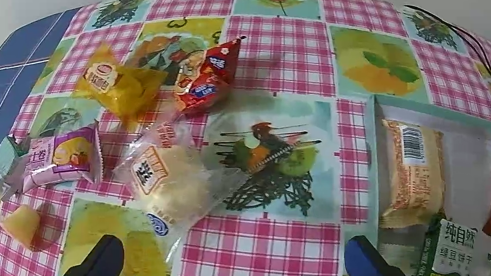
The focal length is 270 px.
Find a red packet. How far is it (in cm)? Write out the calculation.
Location: (206, 74)
Endpoints: (180, 66), (233, 80)
Apparent size = √((233 − 180)² + (80 − 66)²) = 55 px
Physical size ≈ 4.9 cm
Distance = focal length × physical size / apparent size = 270 × 4.9 / 55 = 24.1 cm
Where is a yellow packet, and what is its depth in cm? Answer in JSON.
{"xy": [124, 90], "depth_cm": 23.0}
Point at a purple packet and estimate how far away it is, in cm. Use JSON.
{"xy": [71, 156], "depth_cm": 21.1}
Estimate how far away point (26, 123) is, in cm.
28.6
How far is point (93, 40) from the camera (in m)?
0.335
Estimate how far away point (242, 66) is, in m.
0.274
